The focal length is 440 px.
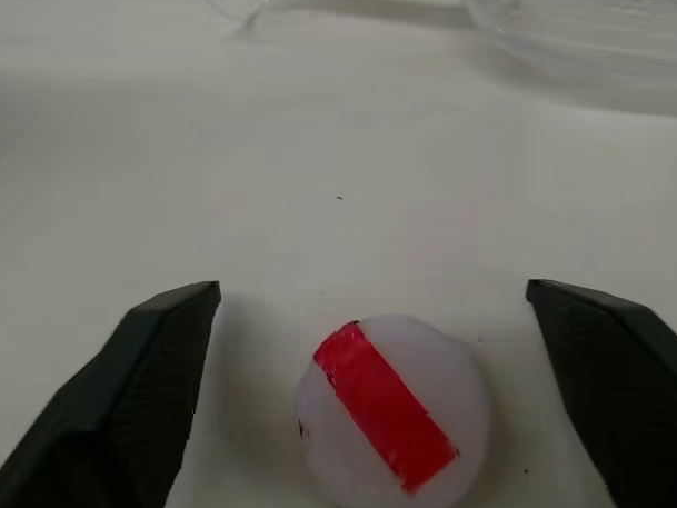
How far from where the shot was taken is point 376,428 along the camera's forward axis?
0.080m

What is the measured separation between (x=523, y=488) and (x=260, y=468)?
2.01 inches

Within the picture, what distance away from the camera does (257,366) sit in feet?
0.330

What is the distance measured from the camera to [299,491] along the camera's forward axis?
8.6 centimetres

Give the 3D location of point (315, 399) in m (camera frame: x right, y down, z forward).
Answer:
(-0.004, 0.028, 0.083)

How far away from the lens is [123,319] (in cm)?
7.2

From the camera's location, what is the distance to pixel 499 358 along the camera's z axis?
0.316 ft

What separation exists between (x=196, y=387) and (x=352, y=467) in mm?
32

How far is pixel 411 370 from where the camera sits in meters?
0.081

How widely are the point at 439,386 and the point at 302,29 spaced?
0.540 ft

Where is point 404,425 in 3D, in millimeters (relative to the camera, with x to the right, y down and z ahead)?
(12, 31, 79)

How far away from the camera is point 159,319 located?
71 mm

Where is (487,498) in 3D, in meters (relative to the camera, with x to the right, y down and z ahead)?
(0.029, 0.047, 0.084)

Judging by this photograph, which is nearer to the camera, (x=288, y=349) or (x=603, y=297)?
(x=603, y=297)

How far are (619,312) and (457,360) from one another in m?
0.029

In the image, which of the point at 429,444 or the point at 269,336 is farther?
the point at 269,336

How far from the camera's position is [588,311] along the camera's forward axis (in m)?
0.078

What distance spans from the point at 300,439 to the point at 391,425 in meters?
0.023

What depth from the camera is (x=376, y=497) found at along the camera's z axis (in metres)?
0.076

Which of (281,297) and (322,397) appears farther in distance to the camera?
(281,297)

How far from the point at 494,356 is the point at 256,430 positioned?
0.177 feet
